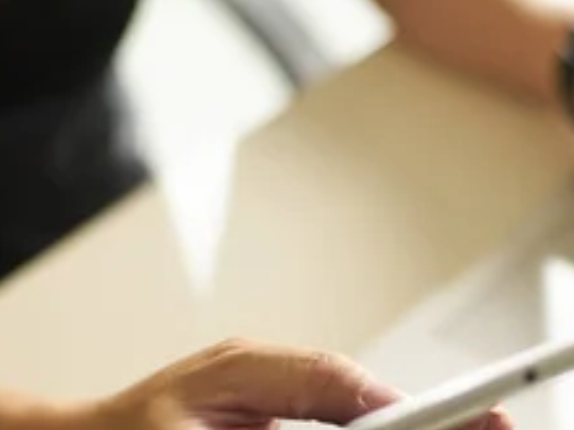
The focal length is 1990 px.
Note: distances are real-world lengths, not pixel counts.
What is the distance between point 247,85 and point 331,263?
49 cm

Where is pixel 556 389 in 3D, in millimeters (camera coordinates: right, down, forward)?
(118, 76, 866)

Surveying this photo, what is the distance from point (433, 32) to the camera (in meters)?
1.14

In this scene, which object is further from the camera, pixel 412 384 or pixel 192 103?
pixel 192 103

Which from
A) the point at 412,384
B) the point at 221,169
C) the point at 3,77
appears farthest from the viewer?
the point at 3,77

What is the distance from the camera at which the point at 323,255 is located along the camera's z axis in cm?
98

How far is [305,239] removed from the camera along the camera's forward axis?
0.99 metres

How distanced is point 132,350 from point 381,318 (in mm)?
117

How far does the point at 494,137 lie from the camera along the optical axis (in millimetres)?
1063

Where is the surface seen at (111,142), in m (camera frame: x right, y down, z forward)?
(-0.11, -0.05, 1.31)

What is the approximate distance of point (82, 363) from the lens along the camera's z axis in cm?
93

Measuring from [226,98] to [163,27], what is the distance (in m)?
0.10

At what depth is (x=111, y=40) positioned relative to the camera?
130cm

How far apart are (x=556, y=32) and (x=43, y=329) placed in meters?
0.33

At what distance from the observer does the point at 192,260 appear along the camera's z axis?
0.99 metres

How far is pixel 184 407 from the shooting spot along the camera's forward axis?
0.71 meters

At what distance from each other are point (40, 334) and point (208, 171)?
0.14 metres

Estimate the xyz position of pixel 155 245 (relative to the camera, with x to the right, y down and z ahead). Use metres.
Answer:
(-0.06, 0.02, 1.00)

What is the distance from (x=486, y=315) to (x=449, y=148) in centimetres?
16

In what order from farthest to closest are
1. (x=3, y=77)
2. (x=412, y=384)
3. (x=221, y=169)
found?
(x=3, y=77) → (x=221, y=169) → (x=412, y=384)

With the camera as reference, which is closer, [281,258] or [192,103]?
[281,258]

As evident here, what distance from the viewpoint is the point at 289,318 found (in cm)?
94
